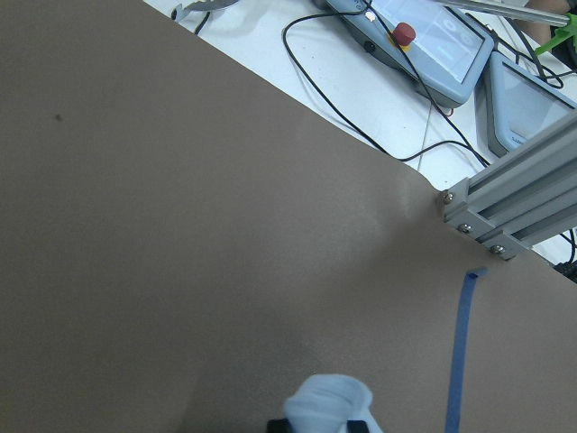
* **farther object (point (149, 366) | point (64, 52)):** point (64, 52)
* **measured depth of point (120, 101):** 246 mm
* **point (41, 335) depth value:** 177 mm
